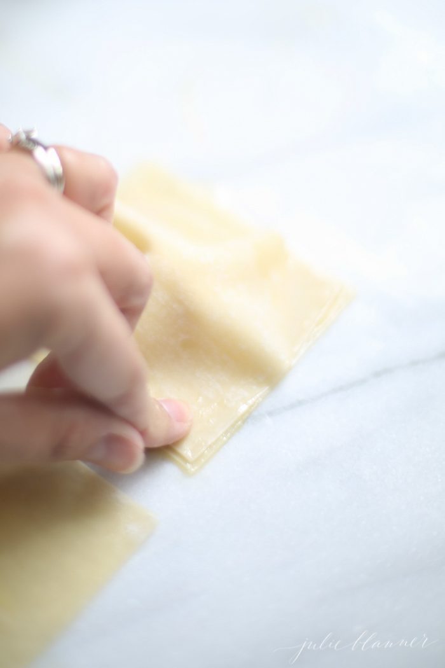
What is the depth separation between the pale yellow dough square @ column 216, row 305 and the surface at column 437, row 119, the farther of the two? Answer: 67 mm.
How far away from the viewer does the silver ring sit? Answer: 265 mm.
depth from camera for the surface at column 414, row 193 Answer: 368 mm.
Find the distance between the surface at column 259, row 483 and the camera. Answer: 302 mm.
